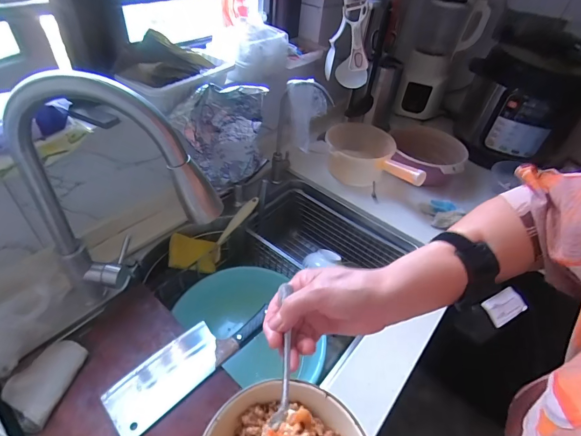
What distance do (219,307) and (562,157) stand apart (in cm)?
103.8

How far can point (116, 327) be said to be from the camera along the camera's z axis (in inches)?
22.20

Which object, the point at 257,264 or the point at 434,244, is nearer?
the point at 434,244

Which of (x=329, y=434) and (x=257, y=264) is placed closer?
(x=329, y=434)

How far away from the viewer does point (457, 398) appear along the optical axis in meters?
1.229

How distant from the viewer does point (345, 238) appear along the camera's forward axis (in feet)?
2.901

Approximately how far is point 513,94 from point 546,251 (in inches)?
27.93

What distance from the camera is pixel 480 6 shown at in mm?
940

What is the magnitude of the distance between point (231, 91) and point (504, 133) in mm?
760

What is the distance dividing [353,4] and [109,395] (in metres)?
0.895

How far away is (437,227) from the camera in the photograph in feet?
2.578

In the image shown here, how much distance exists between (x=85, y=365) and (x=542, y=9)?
5.390ft

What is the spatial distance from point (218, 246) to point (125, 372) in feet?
1.065

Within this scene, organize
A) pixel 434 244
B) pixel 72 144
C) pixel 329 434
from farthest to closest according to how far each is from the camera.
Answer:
pixel 72 144
pixel 329 434
pixel 434 244

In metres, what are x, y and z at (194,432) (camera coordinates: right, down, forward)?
(-0.135, 0.301, 0.469)

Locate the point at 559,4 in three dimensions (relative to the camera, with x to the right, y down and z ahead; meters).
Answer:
(0.924, -0.734, 1.152)

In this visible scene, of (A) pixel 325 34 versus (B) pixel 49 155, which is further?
(A) pixel 325 34

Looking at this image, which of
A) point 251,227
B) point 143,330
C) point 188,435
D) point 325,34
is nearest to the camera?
point 188,435

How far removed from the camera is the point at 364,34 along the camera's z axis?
2.727ft

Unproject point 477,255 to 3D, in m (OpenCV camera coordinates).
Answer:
(0.186, 0.037, 0.338)

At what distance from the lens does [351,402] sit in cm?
52.0

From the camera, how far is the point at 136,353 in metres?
0.540

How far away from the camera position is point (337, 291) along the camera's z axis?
30.4 cm
